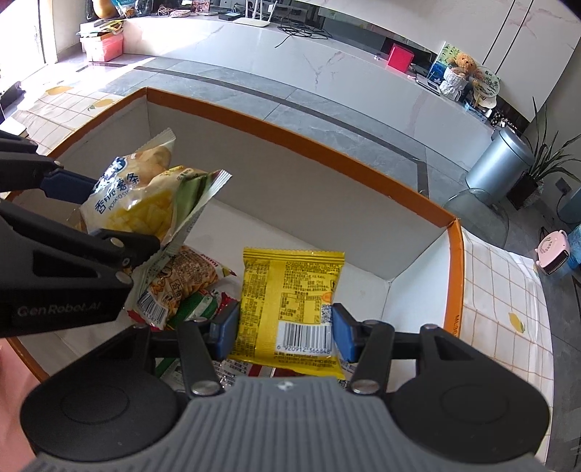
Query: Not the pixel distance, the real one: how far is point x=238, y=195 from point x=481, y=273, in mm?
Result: They're about 341 millimeters apart.
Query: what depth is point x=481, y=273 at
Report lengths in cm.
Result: It's roughly 31.8 centimeters from the lens.
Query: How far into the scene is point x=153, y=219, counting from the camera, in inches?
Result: I'd estimate 5.5 inches.
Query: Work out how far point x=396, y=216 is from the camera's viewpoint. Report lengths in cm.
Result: Looks like 20.1 centimeters.
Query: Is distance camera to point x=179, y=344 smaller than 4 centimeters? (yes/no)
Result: No.
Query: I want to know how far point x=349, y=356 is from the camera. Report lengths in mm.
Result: Approximately 94 millimeters.
